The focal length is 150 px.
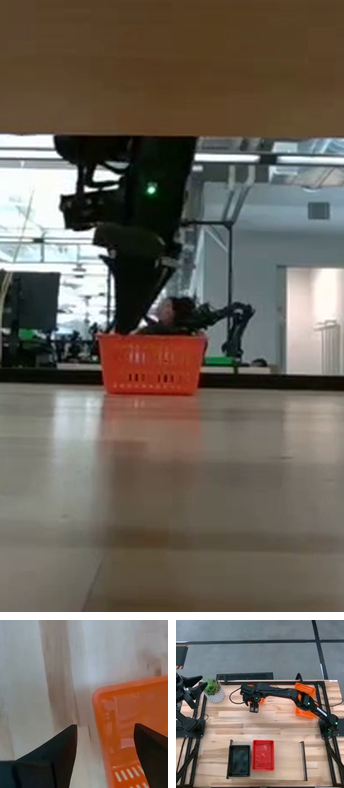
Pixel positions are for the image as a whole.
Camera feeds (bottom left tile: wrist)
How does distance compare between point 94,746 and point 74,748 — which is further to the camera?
point 94,746

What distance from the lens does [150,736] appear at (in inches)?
3.15

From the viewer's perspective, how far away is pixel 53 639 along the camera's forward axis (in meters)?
0.15

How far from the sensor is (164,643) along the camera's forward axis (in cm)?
16.6

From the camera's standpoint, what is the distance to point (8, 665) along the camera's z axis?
5.74 inches

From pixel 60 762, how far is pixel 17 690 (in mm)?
105

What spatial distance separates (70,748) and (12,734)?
9.4 centimetres

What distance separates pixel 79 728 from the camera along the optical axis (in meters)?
0.16

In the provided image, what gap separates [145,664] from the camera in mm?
166

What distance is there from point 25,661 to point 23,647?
1.3 centimetres

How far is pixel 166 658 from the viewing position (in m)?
0.17

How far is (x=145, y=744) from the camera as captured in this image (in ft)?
0.27

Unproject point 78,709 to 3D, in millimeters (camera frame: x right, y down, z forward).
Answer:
(-6, 6, 161)

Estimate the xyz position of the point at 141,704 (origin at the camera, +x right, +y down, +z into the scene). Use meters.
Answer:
(0.066, 0.001, 0.169)

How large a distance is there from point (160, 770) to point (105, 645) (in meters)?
0.13

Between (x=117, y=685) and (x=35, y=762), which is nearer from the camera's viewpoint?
(x=35, y=762)

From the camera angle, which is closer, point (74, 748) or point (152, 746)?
point (152, 746)

